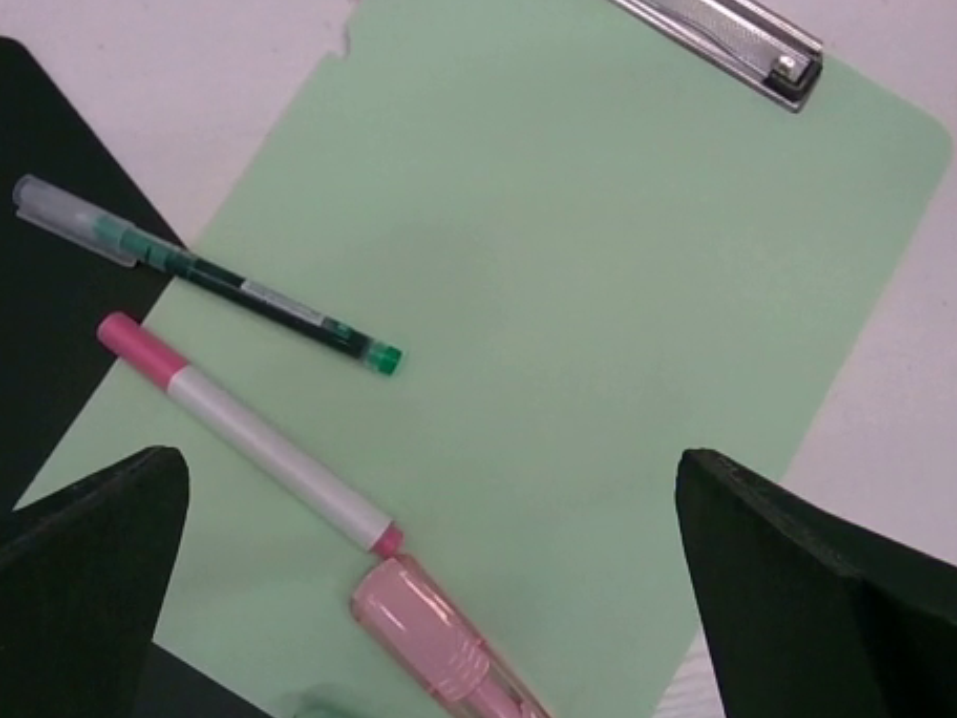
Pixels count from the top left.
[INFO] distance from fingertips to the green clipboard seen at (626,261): 170 mm
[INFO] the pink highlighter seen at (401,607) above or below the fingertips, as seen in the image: Below
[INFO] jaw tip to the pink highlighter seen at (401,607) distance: 127 mm
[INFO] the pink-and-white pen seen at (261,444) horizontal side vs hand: Left
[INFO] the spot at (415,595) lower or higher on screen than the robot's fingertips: Lower
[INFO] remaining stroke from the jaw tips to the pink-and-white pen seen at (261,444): 74 mm
